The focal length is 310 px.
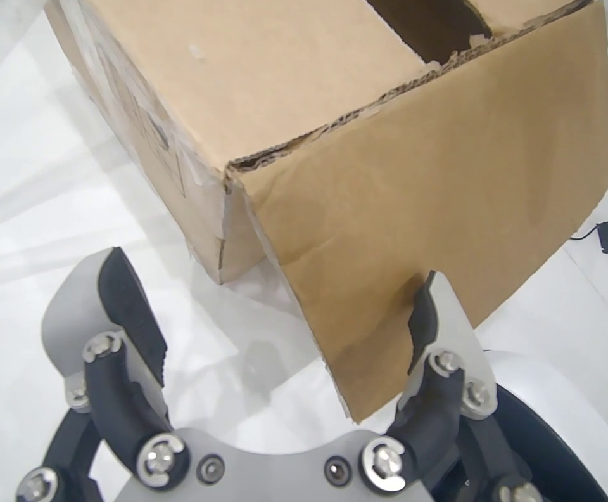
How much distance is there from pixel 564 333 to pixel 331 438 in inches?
10.88

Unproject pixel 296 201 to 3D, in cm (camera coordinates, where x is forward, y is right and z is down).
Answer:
(9.7, -0.2, -1.5)

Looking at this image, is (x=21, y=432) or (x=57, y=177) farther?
(x=57, y=177)

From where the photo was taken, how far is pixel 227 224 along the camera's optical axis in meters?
0.118

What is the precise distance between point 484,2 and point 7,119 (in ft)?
1.182

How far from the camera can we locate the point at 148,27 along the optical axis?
0.097m

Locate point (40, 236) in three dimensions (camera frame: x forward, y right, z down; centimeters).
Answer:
(20.7, -20.2, -1.2)

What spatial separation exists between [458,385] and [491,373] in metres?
0.014

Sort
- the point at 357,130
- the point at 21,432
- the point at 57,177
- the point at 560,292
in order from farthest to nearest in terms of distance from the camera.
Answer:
the point at 560,292 → the point at 57,177 → the point at 21,432 → the point at 357,130

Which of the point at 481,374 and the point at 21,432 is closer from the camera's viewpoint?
the point at 481,374

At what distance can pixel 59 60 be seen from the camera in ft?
0.830

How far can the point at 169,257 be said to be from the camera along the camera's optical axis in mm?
230

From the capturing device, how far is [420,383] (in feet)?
0.278

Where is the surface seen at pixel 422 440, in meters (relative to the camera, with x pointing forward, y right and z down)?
(0.066, 0.026, 0.041)

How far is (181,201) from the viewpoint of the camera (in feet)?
0.507

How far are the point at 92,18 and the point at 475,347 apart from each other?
0.571 ft

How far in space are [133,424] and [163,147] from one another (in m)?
0.100

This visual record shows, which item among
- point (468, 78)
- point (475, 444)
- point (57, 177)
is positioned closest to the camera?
point (475, 444)

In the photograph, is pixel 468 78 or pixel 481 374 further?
pixel 468 78

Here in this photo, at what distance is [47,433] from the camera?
17.4cm

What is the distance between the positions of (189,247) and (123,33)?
151mm

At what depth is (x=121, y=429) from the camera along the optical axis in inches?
2.38

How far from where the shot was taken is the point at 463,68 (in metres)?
0.125
